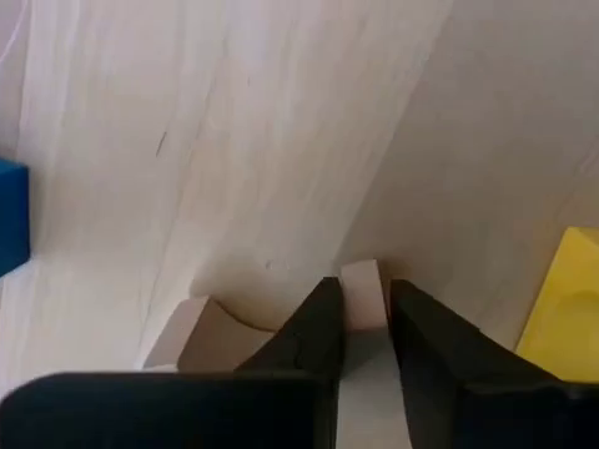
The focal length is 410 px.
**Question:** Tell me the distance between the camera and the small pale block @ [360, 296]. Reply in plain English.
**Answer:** It's roughly 9.9 cm from the lens.

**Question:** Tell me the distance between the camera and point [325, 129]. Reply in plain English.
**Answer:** It's roughly 10.2 cm from the lens.

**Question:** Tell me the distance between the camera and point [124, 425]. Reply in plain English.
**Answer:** It's roughly 3.7 cm from the lens.

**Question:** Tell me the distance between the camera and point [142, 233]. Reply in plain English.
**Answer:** It's roughly 11.9 cm from the lens.

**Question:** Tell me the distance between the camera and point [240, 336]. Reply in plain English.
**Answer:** It's roughly 12.0 cm from the lens.

